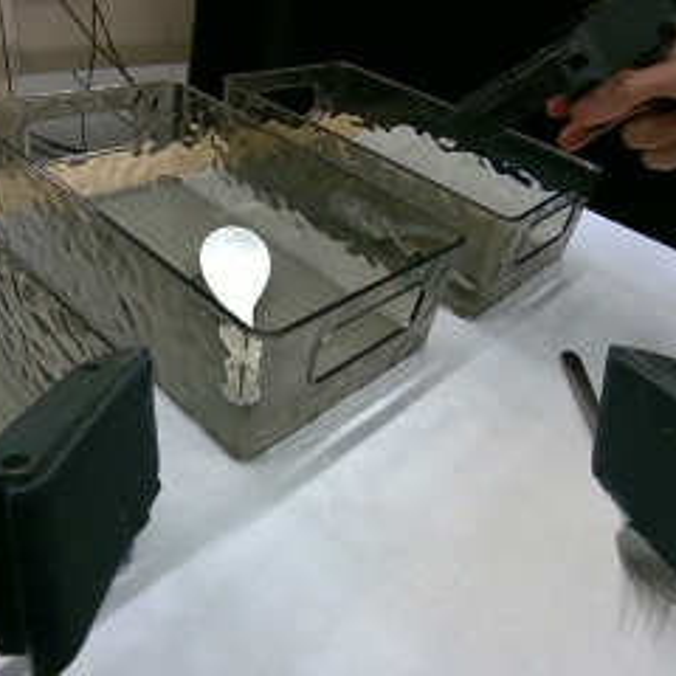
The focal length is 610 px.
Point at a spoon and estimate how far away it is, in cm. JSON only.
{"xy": [235, 260], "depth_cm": 36.9}
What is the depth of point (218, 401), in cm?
26.8
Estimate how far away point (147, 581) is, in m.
0.226
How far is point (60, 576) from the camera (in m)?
0.068
